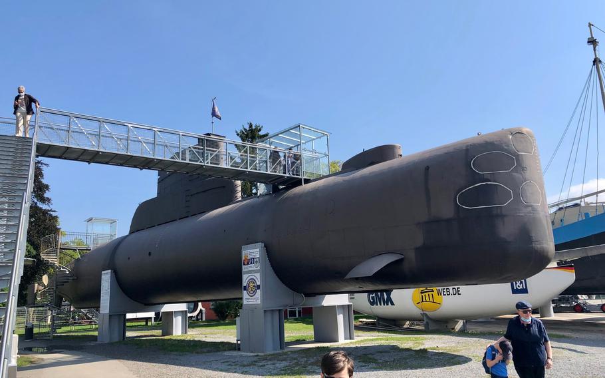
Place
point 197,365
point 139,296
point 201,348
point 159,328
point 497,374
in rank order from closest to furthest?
point 497,374
point 197,365
point 201,348
point 139,296
point 159,328

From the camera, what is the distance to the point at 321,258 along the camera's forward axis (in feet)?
41.7

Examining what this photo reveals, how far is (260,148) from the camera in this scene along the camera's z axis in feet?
51.4

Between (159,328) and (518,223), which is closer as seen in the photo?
(518,223)

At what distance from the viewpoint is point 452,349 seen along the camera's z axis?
1247cm

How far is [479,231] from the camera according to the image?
400 inches

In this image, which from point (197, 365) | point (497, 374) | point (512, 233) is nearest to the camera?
point (497, 374)

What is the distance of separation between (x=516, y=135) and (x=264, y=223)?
7301mm

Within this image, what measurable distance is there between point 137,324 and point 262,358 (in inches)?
1189

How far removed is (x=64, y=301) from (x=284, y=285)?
20.0 meters

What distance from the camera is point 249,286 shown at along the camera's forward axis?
14141 mm

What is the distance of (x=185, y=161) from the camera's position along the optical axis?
584 inches

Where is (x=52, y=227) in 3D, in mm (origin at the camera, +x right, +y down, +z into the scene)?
(-20323, 3158, 39438)

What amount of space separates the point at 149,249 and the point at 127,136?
6629mm

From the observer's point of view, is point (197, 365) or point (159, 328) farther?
point (159, 328)

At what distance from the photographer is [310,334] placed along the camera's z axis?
20078 mm

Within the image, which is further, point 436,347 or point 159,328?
point 159,328

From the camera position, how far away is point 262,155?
1571cm

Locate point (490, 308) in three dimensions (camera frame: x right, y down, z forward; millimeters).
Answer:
(7292, 4633, 18859)

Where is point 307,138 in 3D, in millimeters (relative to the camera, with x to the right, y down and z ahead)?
(167, -1701, 16250)

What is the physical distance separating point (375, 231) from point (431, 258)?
151 cm

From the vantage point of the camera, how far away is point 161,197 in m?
21.4

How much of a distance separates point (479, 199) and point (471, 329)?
12708 mm
